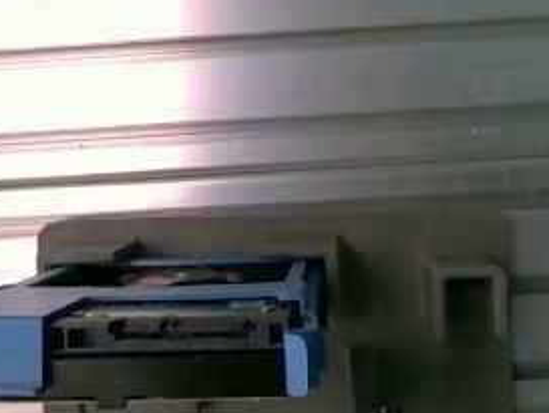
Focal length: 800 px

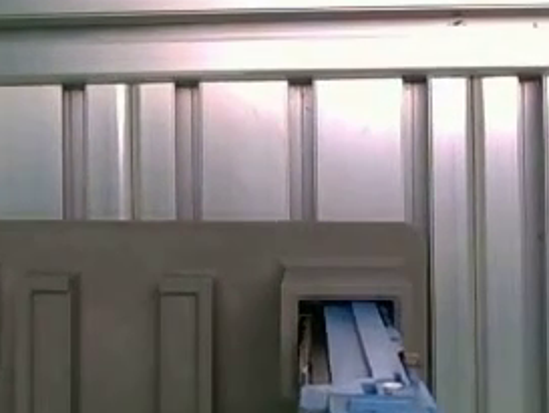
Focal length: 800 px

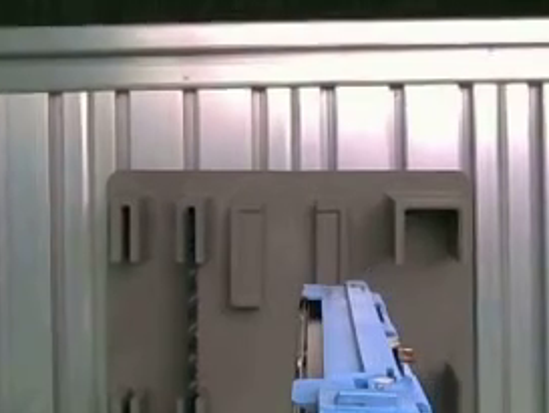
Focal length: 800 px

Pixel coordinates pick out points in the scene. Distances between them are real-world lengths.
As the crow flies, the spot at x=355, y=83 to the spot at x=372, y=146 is 1.5 inches.
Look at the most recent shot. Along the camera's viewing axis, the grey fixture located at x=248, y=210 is 17.5 inches out.
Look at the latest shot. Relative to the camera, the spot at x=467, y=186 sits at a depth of 17.5 inches.
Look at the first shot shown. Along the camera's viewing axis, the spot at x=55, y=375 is 8.9 inches out.
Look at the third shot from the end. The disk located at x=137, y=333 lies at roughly 8.9 inches from the camera.
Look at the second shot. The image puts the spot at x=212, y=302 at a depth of 10.4 inches.
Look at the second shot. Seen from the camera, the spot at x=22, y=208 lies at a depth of 11.0 inches.
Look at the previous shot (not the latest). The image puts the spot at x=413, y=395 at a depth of 6.1 inches.
